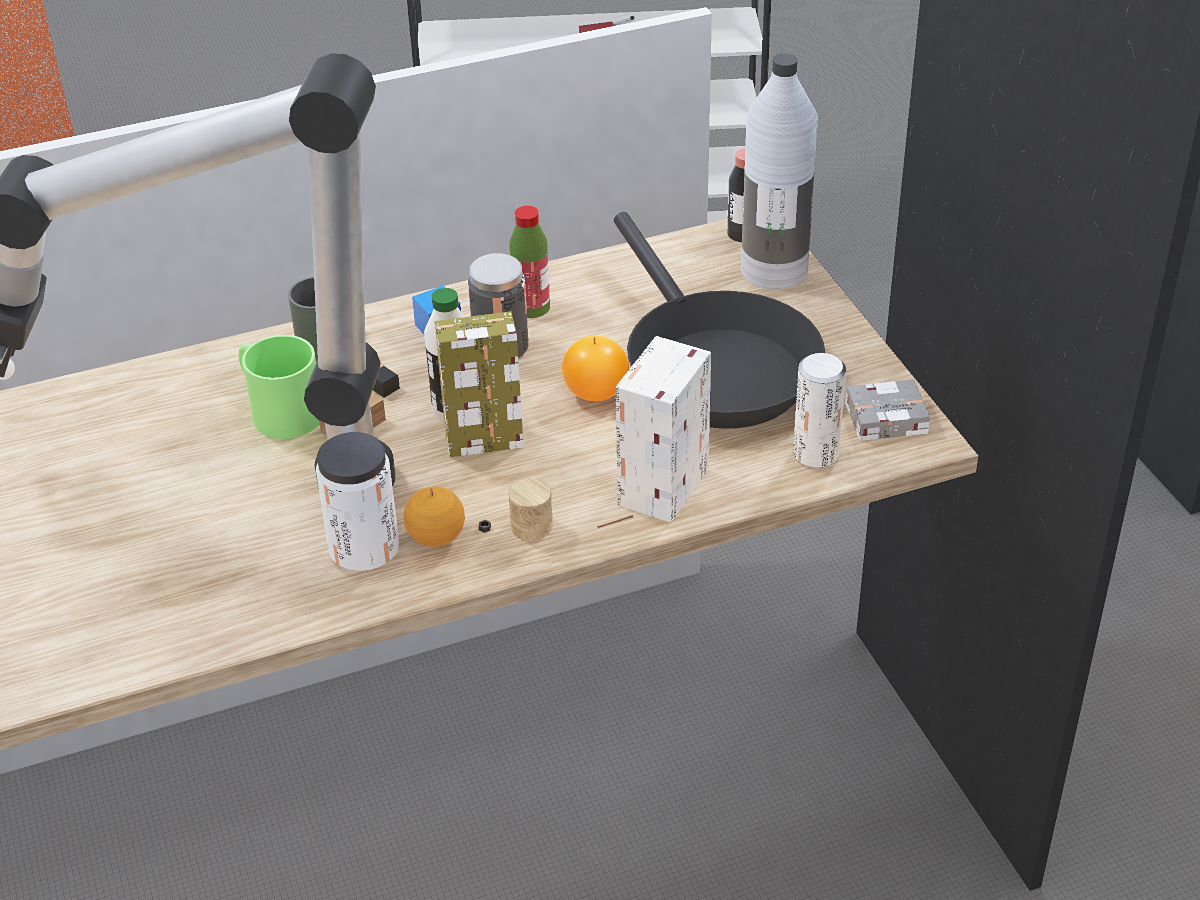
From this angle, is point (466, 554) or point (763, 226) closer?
point (466, 554)

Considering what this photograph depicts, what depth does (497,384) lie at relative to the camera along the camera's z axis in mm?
2135

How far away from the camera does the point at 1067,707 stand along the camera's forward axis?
257.2cm

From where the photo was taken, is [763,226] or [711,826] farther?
[711,826]

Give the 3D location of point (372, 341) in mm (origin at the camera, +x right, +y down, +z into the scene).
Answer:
(-288, -137, 2365)

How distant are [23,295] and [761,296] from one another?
0.888 metres

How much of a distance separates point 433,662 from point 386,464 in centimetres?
127.4

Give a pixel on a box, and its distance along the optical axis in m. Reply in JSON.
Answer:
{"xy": [480, 383], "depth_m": 2.130}

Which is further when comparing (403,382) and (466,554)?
(403,382)

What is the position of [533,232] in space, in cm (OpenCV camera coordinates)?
(-8.3, -27.0, 232.2)

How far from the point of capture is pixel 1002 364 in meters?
2.500

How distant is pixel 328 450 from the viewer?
1.989 metres

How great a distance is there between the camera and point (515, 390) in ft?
7.040

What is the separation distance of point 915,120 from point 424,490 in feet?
3.089

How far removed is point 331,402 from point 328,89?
389mm

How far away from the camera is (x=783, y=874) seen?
2.873m

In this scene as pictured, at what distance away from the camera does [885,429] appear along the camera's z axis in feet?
7.199

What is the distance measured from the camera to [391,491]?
201.6 cm
